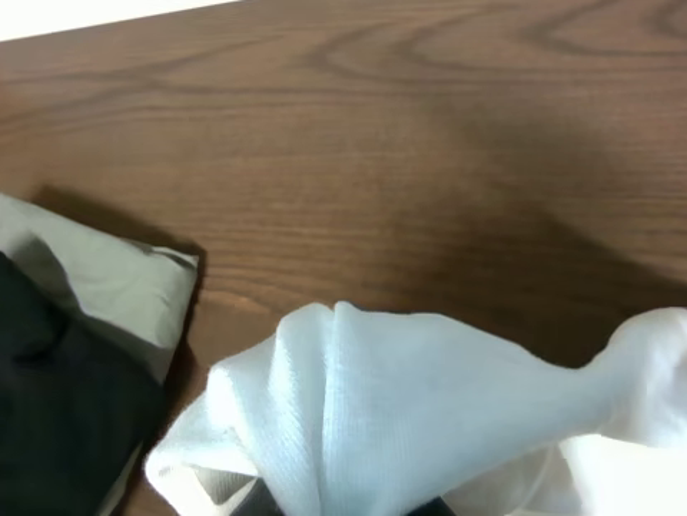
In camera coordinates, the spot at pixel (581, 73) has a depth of 37.1 cm.
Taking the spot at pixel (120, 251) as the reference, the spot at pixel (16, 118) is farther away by 17.0 cm.
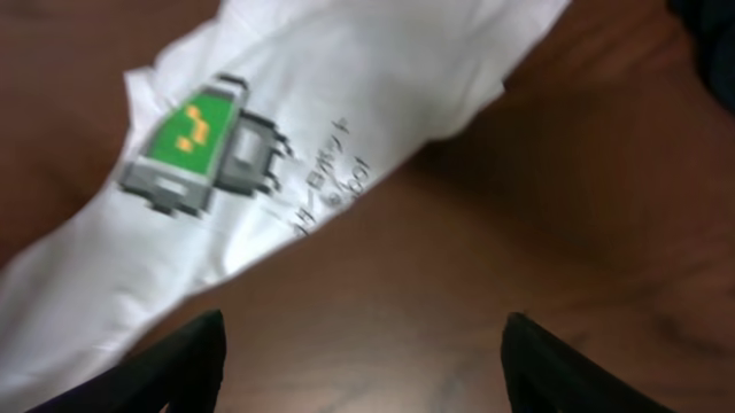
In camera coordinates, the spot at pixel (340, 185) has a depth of 30.6 cm.
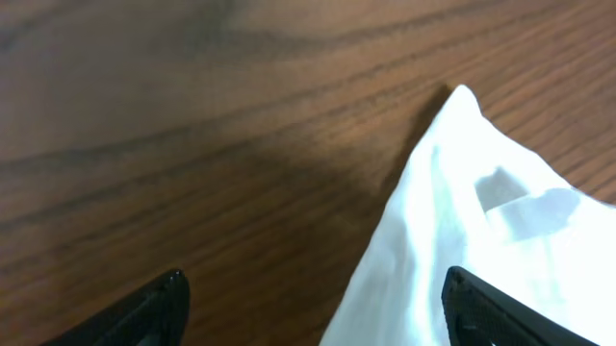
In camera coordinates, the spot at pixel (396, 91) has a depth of 13.2 cm.
